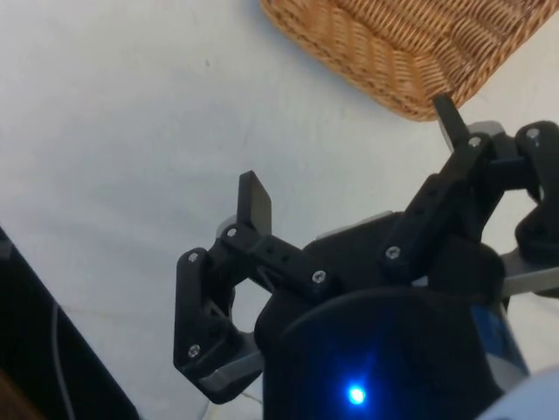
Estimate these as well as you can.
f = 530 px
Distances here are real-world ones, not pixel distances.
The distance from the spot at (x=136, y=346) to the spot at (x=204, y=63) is 43.7 cm.
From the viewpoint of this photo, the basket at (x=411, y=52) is 46.2 cm away.
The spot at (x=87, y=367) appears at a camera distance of 89.3 cm.
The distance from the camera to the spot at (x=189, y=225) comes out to 60.7 cm.
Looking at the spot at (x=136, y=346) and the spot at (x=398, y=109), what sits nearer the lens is the spot at (x=398, y=109).
